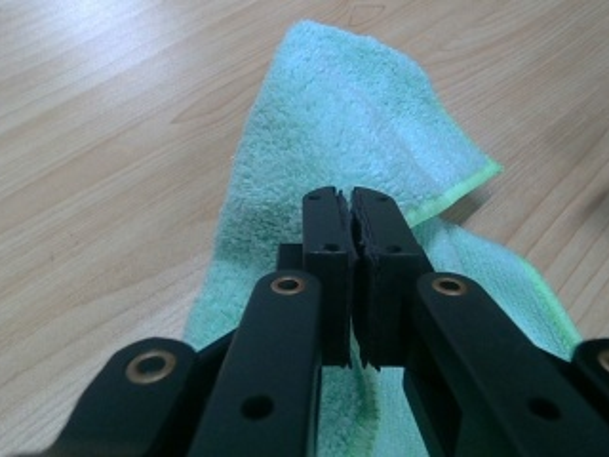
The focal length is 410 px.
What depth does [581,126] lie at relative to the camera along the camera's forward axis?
227 millimetres

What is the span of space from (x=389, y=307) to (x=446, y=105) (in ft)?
0.587

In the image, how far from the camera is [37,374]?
16.0 cm

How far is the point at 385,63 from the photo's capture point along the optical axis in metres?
0.213

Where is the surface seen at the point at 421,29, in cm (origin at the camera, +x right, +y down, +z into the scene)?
(7.4, -12.5, 25.6)

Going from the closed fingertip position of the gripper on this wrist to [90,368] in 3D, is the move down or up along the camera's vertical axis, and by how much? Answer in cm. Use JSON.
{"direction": "down", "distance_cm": 4.6}

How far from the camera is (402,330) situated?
8.5 cm

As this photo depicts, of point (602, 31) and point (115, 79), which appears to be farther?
point (602, 31)

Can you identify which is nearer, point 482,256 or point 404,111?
point 482,256

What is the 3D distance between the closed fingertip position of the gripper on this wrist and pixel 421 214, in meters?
0.068

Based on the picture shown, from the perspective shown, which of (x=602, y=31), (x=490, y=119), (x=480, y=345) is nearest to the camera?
(x=480, y=345)

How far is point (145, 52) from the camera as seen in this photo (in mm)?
236

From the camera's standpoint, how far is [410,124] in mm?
196

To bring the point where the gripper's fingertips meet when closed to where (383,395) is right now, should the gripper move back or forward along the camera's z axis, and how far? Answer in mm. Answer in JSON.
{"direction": "forward", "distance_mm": 35}

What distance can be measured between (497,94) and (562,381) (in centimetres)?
22.0

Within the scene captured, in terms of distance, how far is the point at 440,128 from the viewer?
0.652ft

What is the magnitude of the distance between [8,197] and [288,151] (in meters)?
0.130

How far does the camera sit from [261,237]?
0.570ft

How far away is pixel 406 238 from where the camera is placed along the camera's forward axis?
0.296 feet

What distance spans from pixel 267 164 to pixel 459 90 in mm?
127

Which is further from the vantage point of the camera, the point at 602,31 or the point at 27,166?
the point at 602,31

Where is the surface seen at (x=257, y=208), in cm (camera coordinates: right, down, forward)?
(-2.0, -0.8, 17.6)

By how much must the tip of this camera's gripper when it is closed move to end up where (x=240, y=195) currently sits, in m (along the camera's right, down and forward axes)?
(-0.041, -0.022, 0.067)

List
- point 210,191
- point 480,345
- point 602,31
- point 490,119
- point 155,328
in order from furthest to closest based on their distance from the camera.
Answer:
point 602,31
point 490,119
point 210,191
point 155,328
point 480,345

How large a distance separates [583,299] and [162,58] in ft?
0.814

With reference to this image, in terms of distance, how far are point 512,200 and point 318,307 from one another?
0.550ft

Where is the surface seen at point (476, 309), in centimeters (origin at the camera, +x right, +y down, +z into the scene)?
(2.9, 1.4, 6.9)
